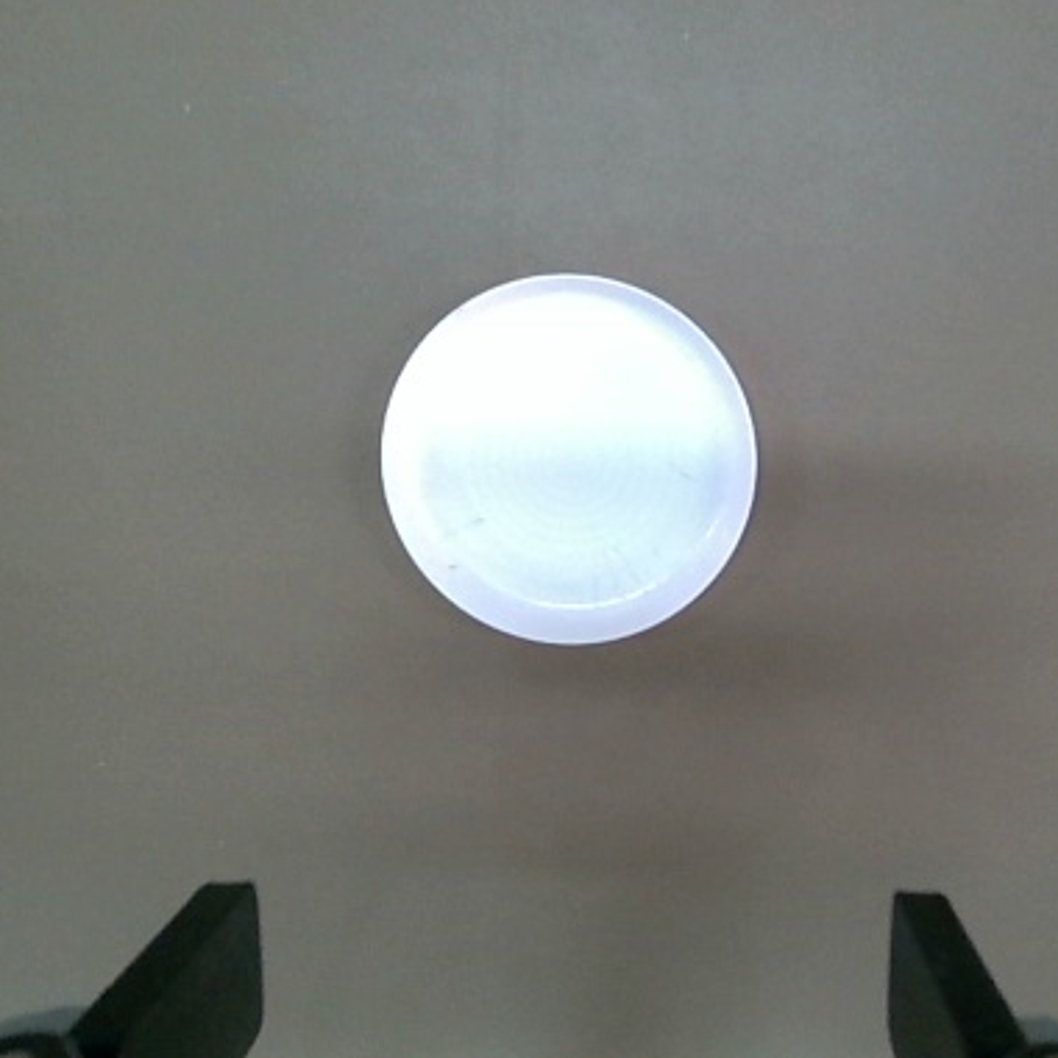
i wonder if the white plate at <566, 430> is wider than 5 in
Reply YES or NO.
YES

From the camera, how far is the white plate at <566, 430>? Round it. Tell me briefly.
Close to 21 in.

